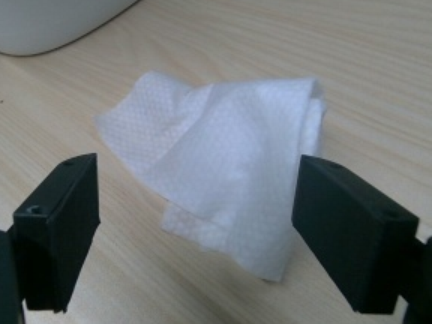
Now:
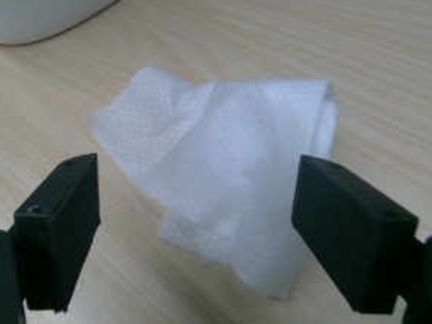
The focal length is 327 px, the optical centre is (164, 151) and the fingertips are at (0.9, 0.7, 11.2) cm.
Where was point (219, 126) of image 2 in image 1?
[216, 124]
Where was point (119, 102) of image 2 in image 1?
[123, 105]
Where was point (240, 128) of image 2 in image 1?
[235, 125]
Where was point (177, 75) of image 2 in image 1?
[178, 79]
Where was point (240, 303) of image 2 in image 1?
[237, 288]
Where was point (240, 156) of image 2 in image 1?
[235, 151]
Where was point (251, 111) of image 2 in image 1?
[244, 110]
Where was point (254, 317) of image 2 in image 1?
[250, 300]
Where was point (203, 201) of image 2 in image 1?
[201, 194]
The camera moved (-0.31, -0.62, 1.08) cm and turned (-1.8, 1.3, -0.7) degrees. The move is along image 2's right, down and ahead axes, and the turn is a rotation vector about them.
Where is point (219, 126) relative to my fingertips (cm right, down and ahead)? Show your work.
Same point in image 1: (216, 124)
Lens distortion: small
Without the rotation = (216, 124) rotated by (1.8, -1.3, 0.7) degrees = (209, 114)
Parallax in y = 114 − 126 = -12 px
Pixels from centre = 114 − 151 = -37 px
Depth = (focal length × move down − pixels from centre × move ahead) / parallax = (327 × (-0.62) − (-37) × 1.08) / (-12) = (-202.74 − (-39.96)) / (-12) = -162.78 / (-12) = 13.6 cm
Right of the camera = (x − centre x) × depth / focal length = (219 − 164) × 13.6 / 327 = 2.3 cm
Down from the camera = (y − centre y) × depth / focal length = (126 − 151) × 13.6 / 327 = -1.0 cm
Offset = (right, down, depth) − fingertips = (2.3, -1.0, 13.6) − (0.9, 0.7, 11.2) = (1.4, -1.7, 2.4) cm
Between the fingers? no
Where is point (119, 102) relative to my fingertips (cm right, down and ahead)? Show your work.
Same point in image 1: (123, 105)
Lens distortion: small
Without the rotation = (123, 105) rotated by (1.8, -1.3, 0.7) degrees = (116, 94)
Parallax in y = 94 − 102 = -8 px, too small to triangulate
Depth by eye ≈ 17.8 cm
Right of the camera = (x − centre x) × depth / focal length = (119 − 164) × 17.8 / 327 = -2.4 cm
Down from the camera = (y − centre y) × depth / focal length = (102 − 151) × 17.8 / 327 = -2.7 cm
Offset = (right, down, depth) − fingertips = (-2.4, -2.7, 17.8) − (0.9, 0.7, 11.2) = (-3.3, -3.4, 6.6) cm
Between the fingers? no
